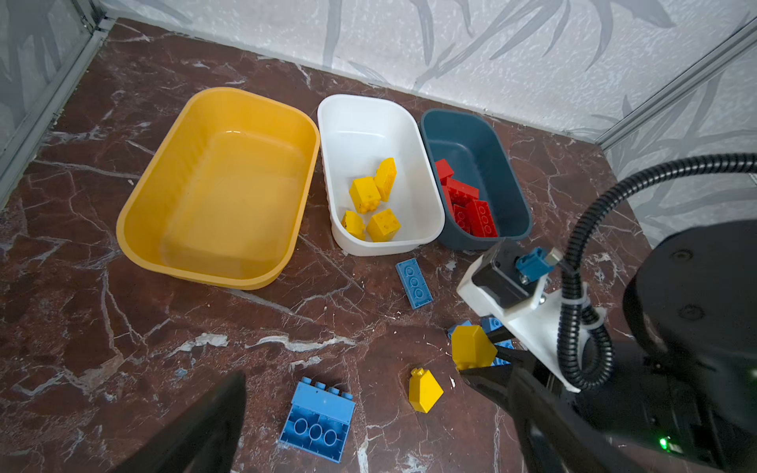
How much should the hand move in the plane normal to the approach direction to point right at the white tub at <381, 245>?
0.9 cm right, then 7.0 cm down
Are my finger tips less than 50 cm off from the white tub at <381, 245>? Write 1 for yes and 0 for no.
1
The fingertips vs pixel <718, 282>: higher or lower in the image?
lower
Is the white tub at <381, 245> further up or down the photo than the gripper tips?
up
